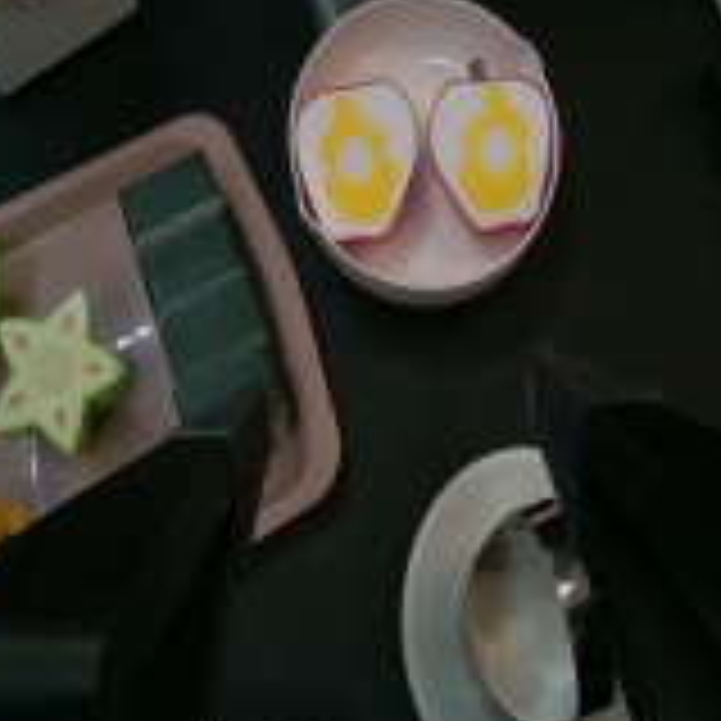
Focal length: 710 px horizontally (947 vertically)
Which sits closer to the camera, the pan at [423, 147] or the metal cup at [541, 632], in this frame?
The metal cup

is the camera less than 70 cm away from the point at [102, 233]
Yes

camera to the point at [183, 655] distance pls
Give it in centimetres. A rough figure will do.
Roughly 7 cm

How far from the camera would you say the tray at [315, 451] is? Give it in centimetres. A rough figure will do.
Roughly 31 cm

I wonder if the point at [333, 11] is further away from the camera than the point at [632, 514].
Yes

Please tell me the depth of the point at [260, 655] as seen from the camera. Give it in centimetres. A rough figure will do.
Roughly 30 cm

